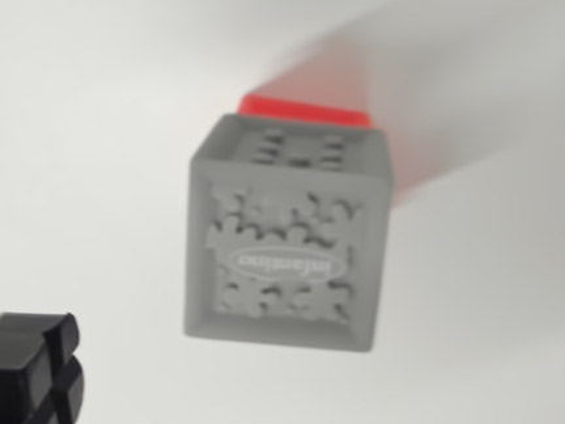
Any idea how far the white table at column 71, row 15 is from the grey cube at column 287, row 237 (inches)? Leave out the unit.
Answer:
6.0
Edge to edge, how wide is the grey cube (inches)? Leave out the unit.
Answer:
2.2
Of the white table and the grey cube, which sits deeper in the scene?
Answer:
white table
